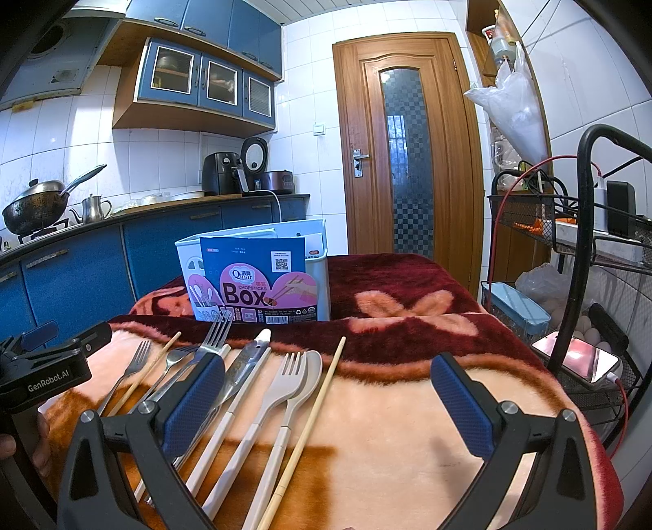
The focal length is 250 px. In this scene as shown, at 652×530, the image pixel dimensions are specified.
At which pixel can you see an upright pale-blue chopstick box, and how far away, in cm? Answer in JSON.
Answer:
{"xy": [318, 261], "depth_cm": 26.9}

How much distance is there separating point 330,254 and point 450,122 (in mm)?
1176

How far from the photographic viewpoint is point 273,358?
0.217m

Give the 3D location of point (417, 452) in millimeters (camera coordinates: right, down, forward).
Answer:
(52, 96, 111)

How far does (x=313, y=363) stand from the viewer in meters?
0.194

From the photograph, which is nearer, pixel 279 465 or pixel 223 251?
pixel 279 465

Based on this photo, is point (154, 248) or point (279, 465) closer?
point (279, 465)

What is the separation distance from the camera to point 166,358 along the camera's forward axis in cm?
20.3

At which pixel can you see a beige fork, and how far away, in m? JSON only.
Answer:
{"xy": [281, 387], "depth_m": 0.174}

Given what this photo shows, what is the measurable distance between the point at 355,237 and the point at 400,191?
413mm

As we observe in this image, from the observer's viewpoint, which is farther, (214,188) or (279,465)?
(214,188)

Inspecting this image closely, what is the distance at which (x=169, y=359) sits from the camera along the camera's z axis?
0.201 m

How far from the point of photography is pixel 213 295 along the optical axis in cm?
27.9

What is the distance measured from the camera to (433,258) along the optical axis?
1.426 metres

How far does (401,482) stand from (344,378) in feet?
0.325

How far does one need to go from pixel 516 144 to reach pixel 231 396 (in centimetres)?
83.9

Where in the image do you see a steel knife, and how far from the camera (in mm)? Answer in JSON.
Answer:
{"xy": [245, 363], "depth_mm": 205}

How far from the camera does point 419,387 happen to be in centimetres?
16.6

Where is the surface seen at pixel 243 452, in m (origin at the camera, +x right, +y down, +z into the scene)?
(-0.049, 0.098, 0.115)

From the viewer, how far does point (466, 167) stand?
117.4 centimetres
